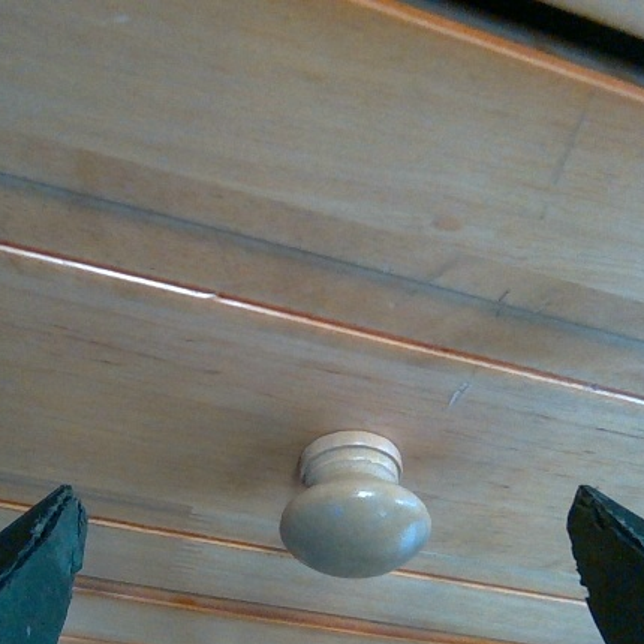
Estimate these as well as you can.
Prompt: Give the horizontal offset in the image from the fingertips to the round pale drawer knob at (355, 524). (in mm) Return JSON. Count left as positive.
Response: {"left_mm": -7}

